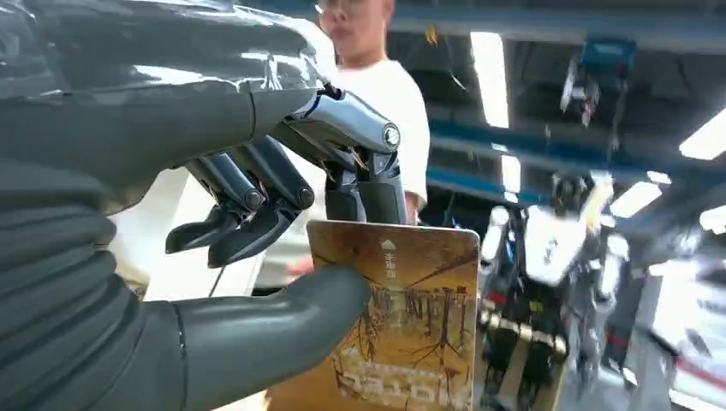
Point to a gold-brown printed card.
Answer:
[407,324]

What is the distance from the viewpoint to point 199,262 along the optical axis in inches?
22.33

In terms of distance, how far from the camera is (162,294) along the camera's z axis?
52.3 cm

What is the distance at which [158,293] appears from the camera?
1.697 feet
